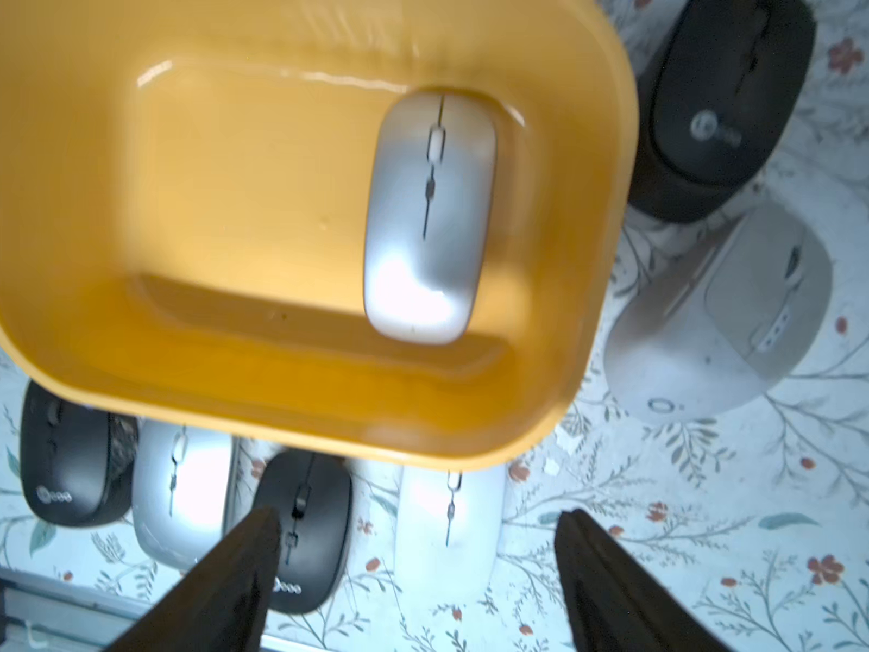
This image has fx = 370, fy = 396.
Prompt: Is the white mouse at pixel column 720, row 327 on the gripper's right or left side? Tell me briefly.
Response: Right, I think.

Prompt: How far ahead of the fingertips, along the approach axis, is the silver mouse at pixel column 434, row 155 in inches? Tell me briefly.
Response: Around 4.6 inches to go.

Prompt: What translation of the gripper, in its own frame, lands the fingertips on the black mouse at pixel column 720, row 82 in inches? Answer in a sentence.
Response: 5.0 inches to the right, 4.0 inches up and 4.7 inches forward to get there.

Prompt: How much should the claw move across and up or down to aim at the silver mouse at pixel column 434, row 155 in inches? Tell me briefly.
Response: Jog 0.2 inches to the right and 3.0 inches up.

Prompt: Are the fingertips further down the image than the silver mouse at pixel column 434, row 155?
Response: Yes.

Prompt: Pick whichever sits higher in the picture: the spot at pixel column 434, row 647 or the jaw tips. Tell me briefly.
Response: The jaw tips are higher in the picture.

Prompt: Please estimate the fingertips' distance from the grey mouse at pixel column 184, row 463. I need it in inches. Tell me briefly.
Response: 7.0 inches in a straight line.

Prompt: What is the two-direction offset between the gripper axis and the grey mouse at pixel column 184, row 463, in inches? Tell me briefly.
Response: You'd move 5.3 inches to the left and 2.9 inches down.

